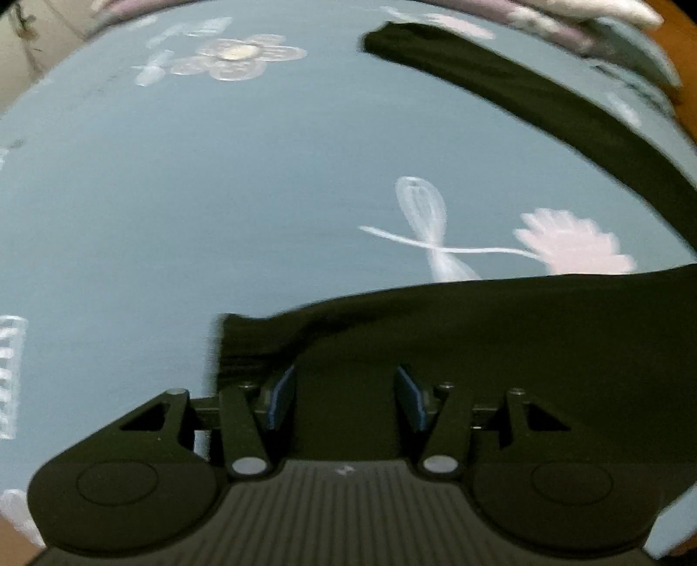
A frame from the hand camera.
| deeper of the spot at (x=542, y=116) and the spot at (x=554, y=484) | spot at (x=542, y=116) |
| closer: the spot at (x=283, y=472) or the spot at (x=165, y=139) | spot at (x=283, y=472) |
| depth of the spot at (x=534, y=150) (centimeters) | 28.0 |
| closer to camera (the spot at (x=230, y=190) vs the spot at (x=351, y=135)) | spot at (x=230, y=190) |
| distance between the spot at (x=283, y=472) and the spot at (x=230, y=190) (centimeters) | 21.5 |
